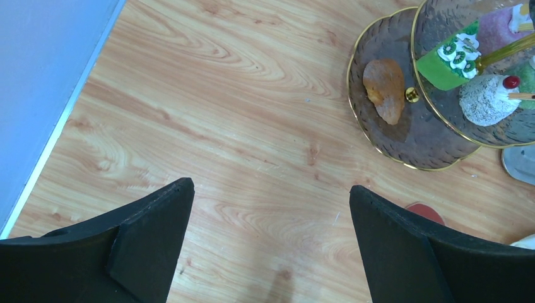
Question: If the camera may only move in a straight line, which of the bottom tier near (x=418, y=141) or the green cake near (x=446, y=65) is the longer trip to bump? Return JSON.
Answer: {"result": "the bottom tier"}

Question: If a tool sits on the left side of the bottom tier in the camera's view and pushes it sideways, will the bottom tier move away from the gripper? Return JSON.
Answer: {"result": "yes"}

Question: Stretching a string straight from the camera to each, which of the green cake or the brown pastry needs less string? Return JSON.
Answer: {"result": "the green cake"}

